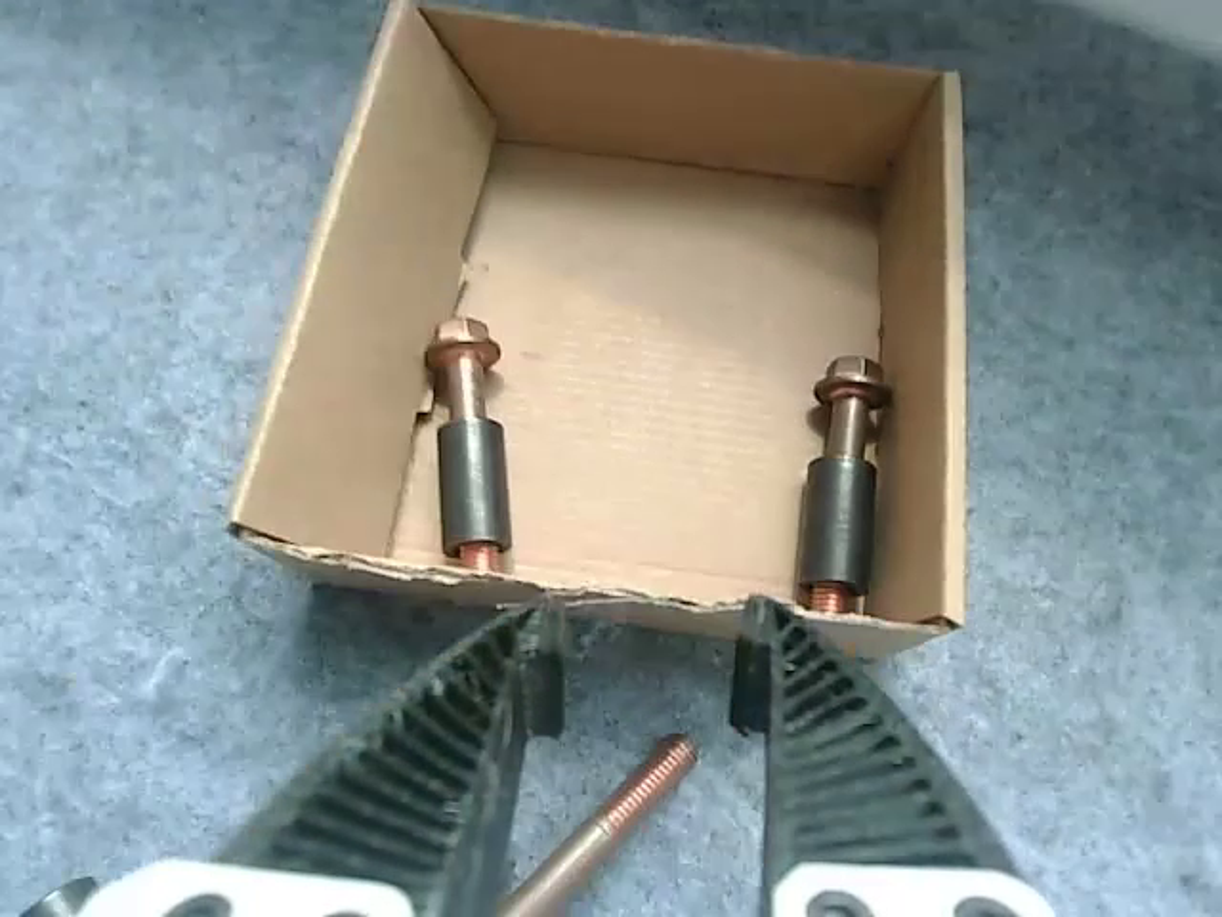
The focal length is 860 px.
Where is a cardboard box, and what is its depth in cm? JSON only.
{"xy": [676, 220], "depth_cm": 27.0}
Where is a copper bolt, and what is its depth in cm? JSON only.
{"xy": [587, 849], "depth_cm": 19.3}
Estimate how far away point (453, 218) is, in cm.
24.9
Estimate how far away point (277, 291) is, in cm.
26.0
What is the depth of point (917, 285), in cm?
22.6
